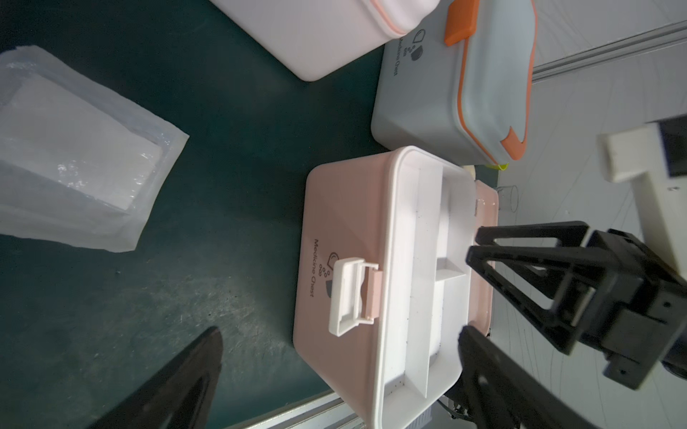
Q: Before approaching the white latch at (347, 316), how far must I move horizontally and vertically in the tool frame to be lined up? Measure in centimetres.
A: The gripper should go 0.5 centimetres to the right and 5.1 centimetres down.
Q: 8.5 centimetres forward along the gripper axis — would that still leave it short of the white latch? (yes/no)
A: no
